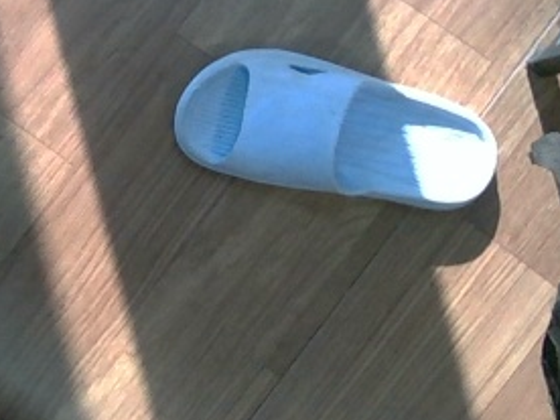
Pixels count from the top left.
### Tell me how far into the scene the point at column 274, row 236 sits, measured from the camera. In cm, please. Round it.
~60 cm.

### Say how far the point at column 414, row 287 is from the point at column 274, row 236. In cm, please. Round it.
~11 cm.

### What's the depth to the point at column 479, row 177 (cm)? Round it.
~57 cm.

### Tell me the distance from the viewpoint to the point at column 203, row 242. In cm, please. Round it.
~60 cm.

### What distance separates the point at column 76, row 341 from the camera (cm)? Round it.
~58 cm.

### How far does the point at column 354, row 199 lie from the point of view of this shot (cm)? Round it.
~61 cm.

